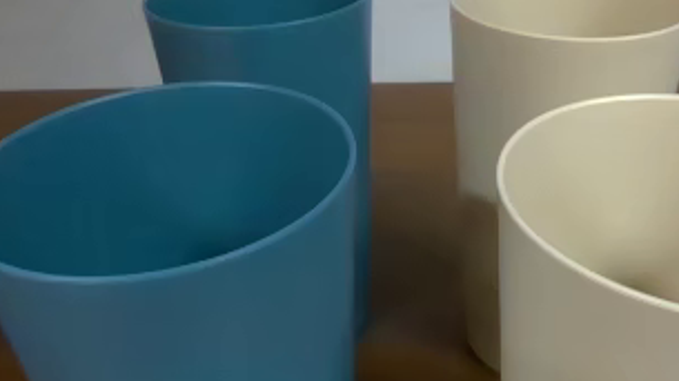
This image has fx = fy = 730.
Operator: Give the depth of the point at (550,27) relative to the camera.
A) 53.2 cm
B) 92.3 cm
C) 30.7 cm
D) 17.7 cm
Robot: C
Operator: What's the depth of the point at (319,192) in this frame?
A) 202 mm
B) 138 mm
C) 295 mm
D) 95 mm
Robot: A
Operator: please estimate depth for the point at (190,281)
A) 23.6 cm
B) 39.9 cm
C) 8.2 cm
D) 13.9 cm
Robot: D
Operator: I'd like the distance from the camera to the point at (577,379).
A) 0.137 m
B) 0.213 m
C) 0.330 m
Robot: A
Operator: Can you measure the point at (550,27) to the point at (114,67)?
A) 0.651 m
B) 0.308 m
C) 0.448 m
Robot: C
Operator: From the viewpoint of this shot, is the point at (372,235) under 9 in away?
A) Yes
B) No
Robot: B
